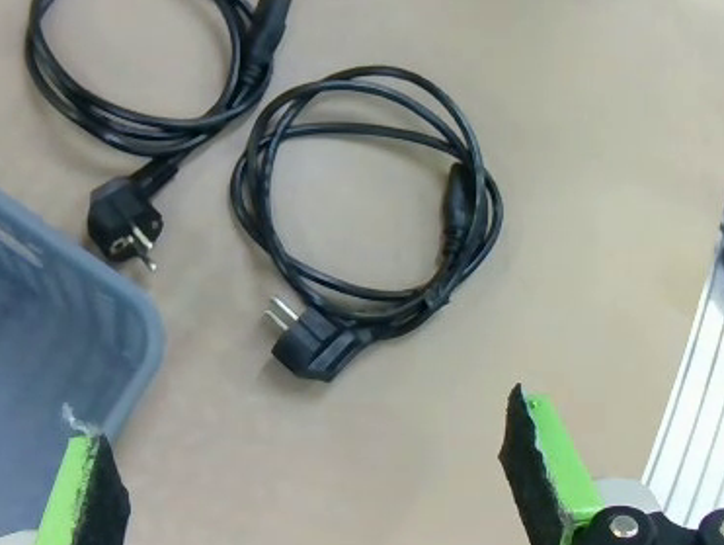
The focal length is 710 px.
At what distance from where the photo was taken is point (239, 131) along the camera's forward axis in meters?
0.413

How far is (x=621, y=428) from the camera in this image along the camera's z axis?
0.434m

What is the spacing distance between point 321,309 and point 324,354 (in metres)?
0.030

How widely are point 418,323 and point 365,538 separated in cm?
12.5

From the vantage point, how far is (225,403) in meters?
0.373

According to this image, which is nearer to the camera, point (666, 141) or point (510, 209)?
point (510, 209)

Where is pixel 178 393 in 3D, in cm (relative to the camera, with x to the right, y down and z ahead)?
(-9.8, 6.5, 36.7)

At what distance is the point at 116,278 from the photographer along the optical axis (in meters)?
0.249

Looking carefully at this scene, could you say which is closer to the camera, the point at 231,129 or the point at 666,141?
the point at 231,129

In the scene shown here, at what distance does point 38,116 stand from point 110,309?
171 millimetres

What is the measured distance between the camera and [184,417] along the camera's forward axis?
0.365 meters

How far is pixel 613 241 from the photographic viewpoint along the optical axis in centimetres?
46.7

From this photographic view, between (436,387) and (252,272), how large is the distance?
0.125m

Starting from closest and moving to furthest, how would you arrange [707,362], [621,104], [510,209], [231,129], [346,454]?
[346,454], [231,129], [510,209], [621,104], [707,362]

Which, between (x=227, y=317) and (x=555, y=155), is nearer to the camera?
(x=227, y=317)

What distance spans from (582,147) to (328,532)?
309mm

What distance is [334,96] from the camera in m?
0.437

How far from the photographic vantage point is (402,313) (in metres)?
0.396

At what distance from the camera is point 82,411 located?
1.144 feet

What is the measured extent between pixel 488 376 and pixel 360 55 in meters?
0.220

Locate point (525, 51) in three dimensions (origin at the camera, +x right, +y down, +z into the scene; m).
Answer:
(0.120, -0.159, 0.490)

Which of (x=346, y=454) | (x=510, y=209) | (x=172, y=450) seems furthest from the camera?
(x=510, y=209)

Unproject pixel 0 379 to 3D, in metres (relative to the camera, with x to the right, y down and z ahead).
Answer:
(-0.191, 0.058, 0.340)
